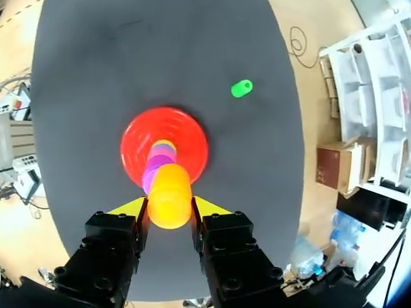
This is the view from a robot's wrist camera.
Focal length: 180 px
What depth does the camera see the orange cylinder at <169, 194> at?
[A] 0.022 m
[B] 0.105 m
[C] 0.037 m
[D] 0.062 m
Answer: [B] 0.105 m
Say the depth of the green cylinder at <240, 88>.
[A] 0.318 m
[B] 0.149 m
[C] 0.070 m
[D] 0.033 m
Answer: [A] 0.318 m
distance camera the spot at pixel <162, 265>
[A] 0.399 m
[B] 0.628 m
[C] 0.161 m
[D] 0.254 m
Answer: [A] 0.399 m
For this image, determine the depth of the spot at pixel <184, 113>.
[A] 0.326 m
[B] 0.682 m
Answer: [A] 0.326 m
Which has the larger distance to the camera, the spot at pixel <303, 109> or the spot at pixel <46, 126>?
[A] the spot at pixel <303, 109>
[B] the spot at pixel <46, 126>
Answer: [A] the spot at pixel <303, 109>
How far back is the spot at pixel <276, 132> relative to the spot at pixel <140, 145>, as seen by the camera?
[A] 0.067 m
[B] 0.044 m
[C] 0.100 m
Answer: [A] 0.067 m
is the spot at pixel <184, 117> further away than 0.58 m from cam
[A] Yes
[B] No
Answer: [B] No
